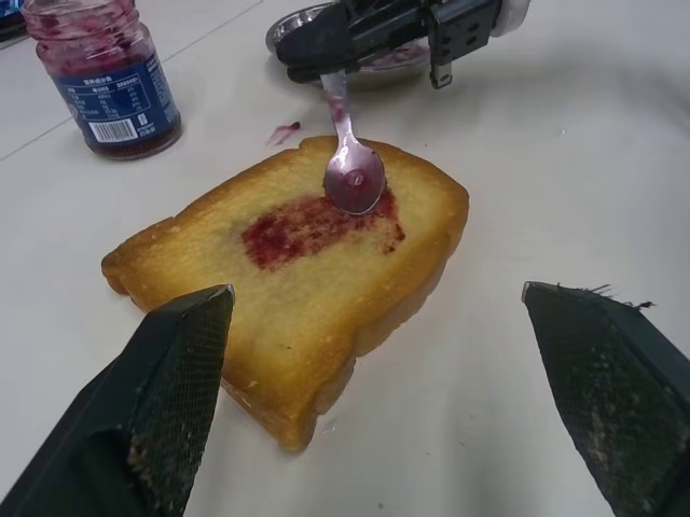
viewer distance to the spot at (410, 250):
16.7 cm
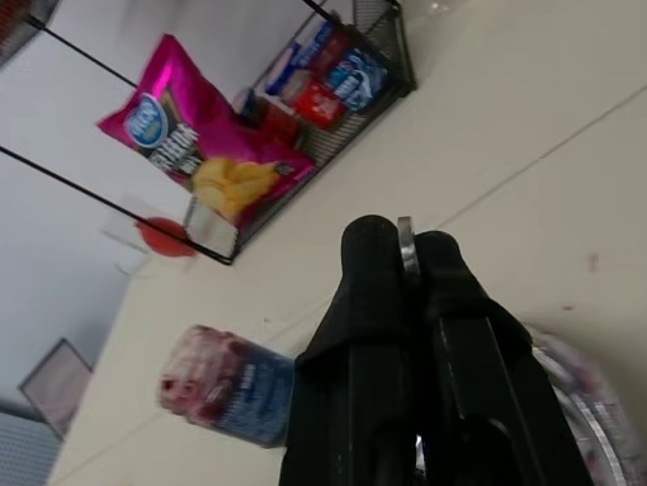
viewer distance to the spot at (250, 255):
54.0 cm
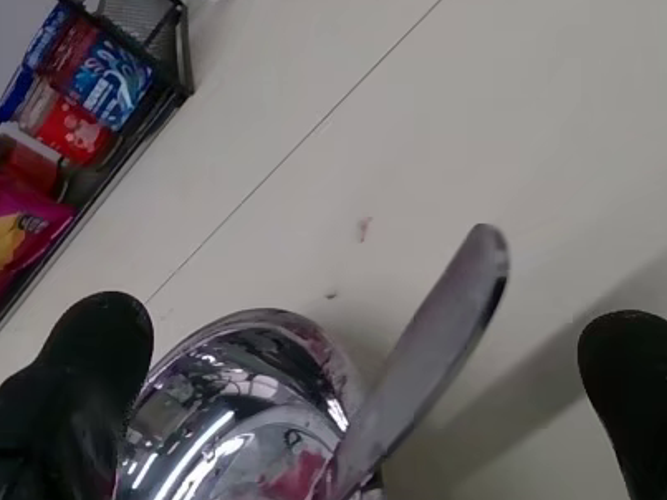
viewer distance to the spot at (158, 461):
19.2 cm
